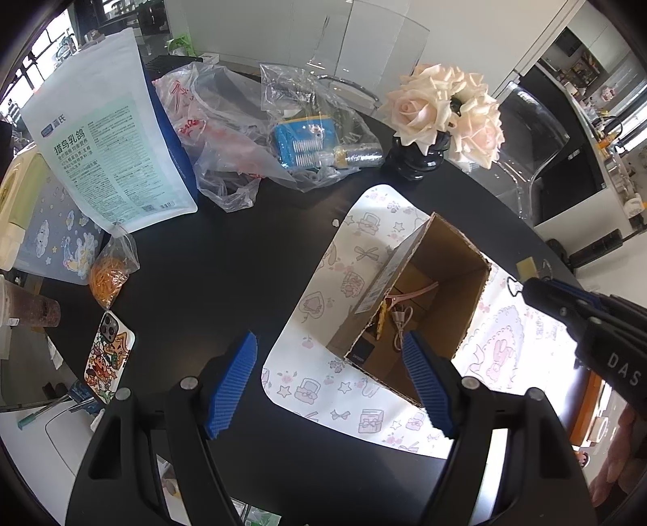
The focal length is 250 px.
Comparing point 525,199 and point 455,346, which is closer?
point 455,346

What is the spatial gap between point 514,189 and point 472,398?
51.68 inches

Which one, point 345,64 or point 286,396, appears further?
point 345,64

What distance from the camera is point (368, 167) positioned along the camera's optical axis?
428mm

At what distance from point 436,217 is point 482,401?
0.795ft

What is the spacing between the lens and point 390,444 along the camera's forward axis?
1.046 feet

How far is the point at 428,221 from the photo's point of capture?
10.38 inches

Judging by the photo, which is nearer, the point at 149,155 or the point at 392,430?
the point at 149,155

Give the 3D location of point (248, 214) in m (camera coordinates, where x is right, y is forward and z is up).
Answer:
(-0.130, 0.372, 0.084)

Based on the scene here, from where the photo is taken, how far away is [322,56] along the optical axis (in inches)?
46.16

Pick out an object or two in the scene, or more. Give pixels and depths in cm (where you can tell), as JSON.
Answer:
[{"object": "large printed pouch", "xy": [108, 137]}, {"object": "phone", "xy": [107, 356]}, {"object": "open cardboard box", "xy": [452, 278], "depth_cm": 34.4}, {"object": "cup", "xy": [24, 311]}, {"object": "patterned white mat", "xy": [356, 388], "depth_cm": 33.6}, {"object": "white cable", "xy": [400, 319]}]

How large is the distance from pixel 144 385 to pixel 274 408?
0.222 m

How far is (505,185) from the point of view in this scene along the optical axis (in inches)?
36.95

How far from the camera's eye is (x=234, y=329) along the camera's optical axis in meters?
0.330

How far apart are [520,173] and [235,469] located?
4.946 ft

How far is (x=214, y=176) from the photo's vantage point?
308mm

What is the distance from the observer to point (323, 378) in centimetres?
33.3

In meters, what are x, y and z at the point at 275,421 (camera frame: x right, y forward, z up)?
(-0.079, 0.307, -0.225)
